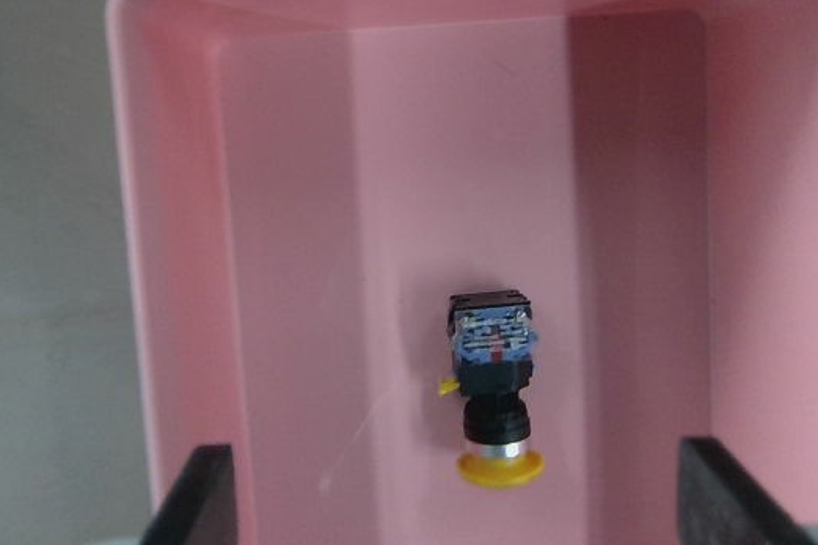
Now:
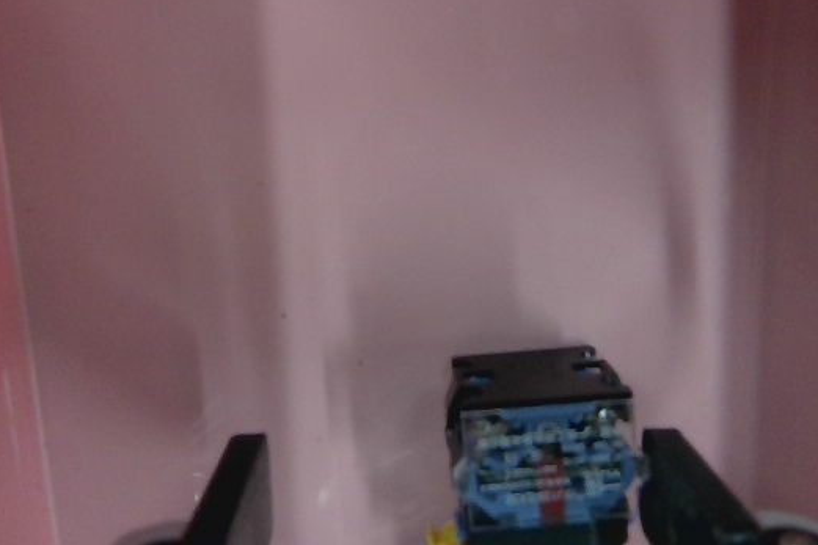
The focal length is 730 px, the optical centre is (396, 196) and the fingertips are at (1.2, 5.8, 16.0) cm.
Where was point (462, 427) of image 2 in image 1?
[455, 320]
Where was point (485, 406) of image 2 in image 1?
[466, 308]
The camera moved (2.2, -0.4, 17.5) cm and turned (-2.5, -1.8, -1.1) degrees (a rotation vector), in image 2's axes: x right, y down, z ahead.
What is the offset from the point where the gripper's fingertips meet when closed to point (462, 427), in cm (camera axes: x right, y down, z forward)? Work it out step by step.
Match in image 1: (455, 320)
Lens distortion: small
Corrected for the turn = (455, 320) rotated by (2.5, 1.8, 1.1) degrees = (476, 289)
Shift in y = 289 - 427 = -138 px
Pixels from centre = 289 - 196 = 93 px
Depth = (focal length * move down - pixels from centre * move ahead) / shift = (730 * (-0.4) - 93 * 17.5) / (-138) = (-292 - 1627.5) / (-138) = -1919.5 / (-138) = 13.9 cm
Right of the camera = (x - centre x) * depth / focal length = (462 - 396) * 13.9 / 730 = 1.3 cm
Down from the camera = (y - centre y) * depth / focal length = (427 - 196) * 13.9 / 730 = 4.4 cm
Offset = (right, down, depth) - fingertips = (1.3, 4.4, 13.9) - (1.2, 5.8, 16.0) = (0.1, -1.4, -2.1) cm
Between the fingers? maybe
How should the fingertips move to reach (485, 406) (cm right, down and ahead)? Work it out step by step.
Match in image 1: (466, 308)
Lens distortion: small
Corrected for the turn = (466, 308) rotated by (2.5, 1.8, 1.1) degrees = (487, 277)
Shift in y = 277 - 406 = -129 px
Pixels from centre = 277 - 196 = 81 px
Depth = (focal length * move down - pixels from centre * move ahead) / shift = (730 * (-0.4) - 81 * 17.5) / (-129) = (-292 - 1417.5) / (-129) = -1709.5 / (-129) = 13.3 cm
Right of the camera = (x - centre x) * depth / focal length = (485 - 396) * 13.3 / 730 = 1.6 cm
Down from the camera = (y - centre y) * depth / focal length = (406 - 196) * 13.3 / 730 = 3.8 cm
Offset = (right, down, depth) - fingertips = (1.6, 3.8, 13.3) - (1.2, 5.8, 16.0) = (0.4, -2.0, -2.7) cm
Between the fingers? no
